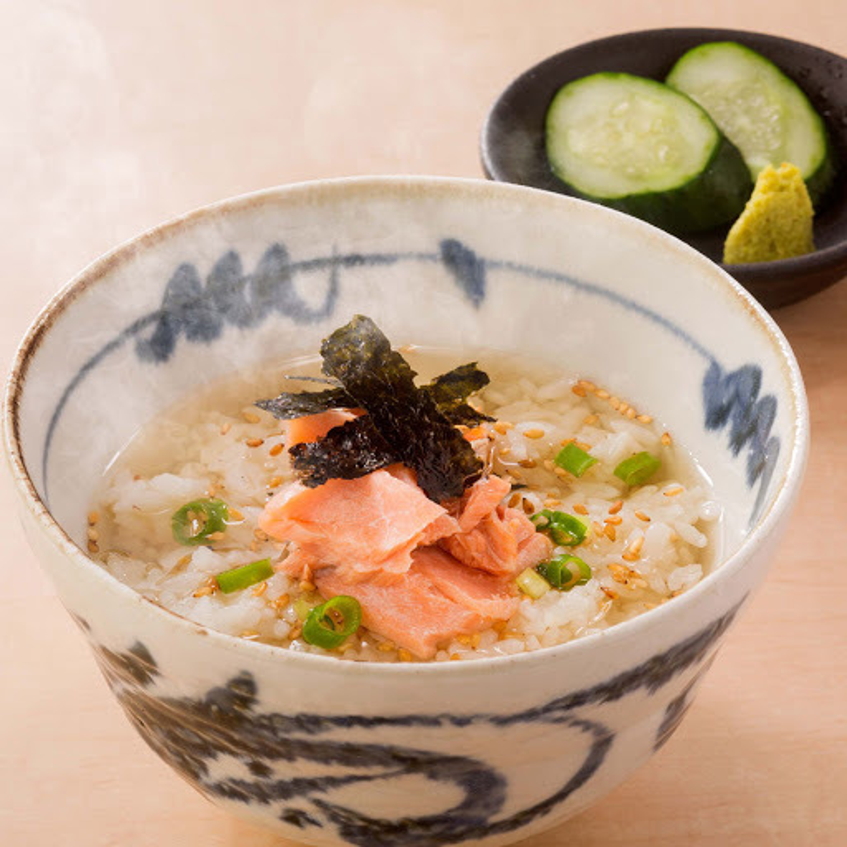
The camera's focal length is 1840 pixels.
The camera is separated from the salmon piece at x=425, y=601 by 25.2 centimetres.
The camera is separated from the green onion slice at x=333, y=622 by 25.4 centimetres.
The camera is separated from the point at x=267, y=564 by 26.7 centimetres.
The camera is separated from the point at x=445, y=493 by 26.0 centimetres.
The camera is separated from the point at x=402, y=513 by 25.2 centimetres.
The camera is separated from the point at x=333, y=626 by 25.4 centimetres.
